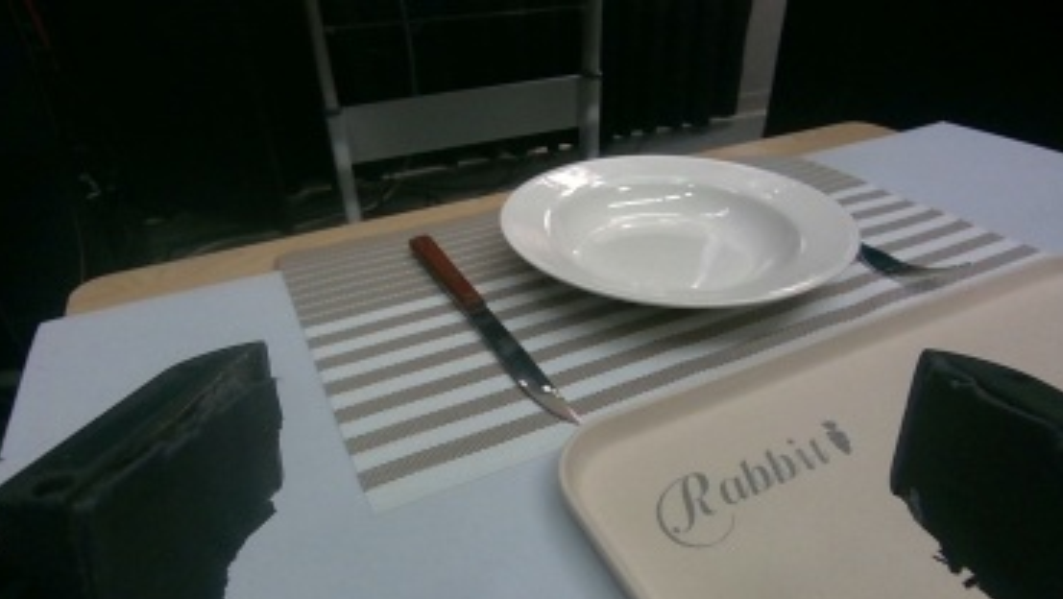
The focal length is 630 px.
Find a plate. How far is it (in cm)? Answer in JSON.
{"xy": [672, 231], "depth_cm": 43.1}
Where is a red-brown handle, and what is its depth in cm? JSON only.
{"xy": [427, 251], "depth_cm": 41.3}
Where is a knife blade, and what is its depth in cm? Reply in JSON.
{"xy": [517, 361], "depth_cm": 32.3}
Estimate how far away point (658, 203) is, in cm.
44.9
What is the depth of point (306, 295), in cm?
38.9
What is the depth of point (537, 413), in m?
0.293
